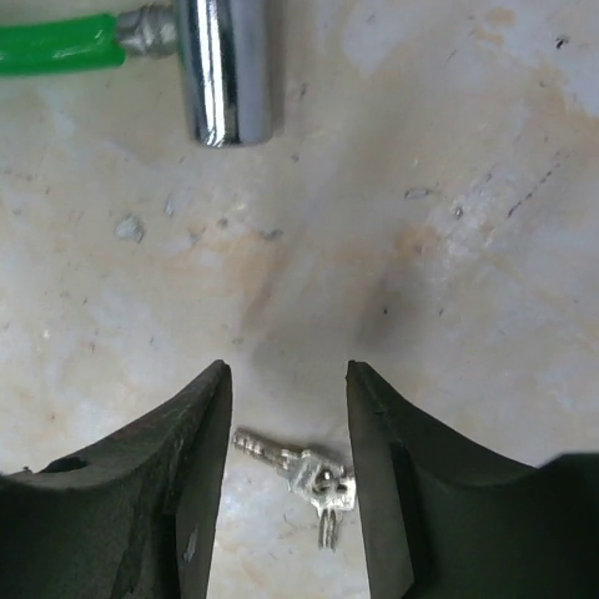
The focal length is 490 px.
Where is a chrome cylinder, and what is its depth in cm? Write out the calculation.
Position in the image: (222, 34)
Opposite edges: (182, 74), (269, 70)
Size in pixels = √((269 - 182)² + (74 - 70)²) = 87 px
Real size ≈ 2.0 cm
Depth = focal length · real size / size in pixels = 490 · 2.0 / 87 = 11.3 cm
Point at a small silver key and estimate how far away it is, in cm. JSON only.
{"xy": [317, 479], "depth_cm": 18.0}
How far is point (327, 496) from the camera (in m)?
0.182
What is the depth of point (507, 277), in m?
0.142
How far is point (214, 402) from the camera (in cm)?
11.4
